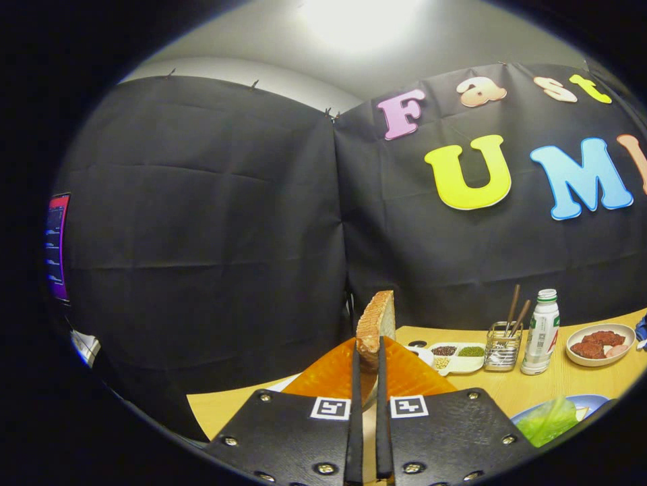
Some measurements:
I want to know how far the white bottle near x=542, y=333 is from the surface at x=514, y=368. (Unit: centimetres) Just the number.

13.6

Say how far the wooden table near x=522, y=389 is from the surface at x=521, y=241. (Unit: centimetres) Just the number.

52.0

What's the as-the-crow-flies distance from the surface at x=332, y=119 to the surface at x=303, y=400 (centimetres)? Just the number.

148.2

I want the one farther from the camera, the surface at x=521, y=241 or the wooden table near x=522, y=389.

surface at x=521, y=241

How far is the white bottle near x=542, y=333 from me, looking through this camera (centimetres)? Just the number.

20.3

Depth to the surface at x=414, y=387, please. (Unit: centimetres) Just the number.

7.0

